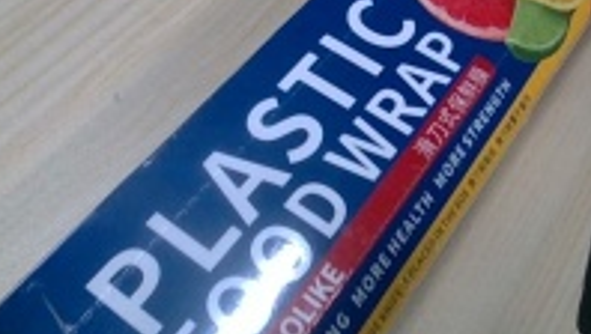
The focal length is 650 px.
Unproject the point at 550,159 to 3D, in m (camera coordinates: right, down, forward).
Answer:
(0.072, -0.002, 0.198)

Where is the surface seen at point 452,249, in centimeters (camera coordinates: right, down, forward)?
(4.0, 2.2, 17.7)

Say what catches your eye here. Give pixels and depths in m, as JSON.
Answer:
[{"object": "plastic wrap box", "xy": [288, 246], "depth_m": 0.108}]

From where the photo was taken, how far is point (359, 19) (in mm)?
136

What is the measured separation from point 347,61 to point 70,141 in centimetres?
7.7

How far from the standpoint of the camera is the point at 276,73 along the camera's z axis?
0.409ft

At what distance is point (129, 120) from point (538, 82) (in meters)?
0.098

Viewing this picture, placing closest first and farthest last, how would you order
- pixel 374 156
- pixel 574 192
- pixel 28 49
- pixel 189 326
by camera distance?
pixel 189 326
pixel 374 156
pixel 28 49
pixel 574 192

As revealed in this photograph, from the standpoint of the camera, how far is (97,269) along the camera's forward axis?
3.95 inches

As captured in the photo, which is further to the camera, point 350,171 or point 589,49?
point 589,49

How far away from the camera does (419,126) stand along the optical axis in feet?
0.412

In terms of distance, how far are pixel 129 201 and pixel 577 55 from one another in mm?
168

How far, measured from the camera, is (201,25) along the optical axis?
0.620ft

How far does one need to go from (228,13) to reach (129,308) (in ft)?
0.384

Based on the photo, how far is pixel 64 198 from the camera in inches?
6.09

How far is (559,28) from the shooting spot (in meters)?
0.148

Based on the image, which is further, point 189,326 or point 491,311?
point 491,311

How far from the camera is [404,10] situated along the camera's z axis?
139 millimetres
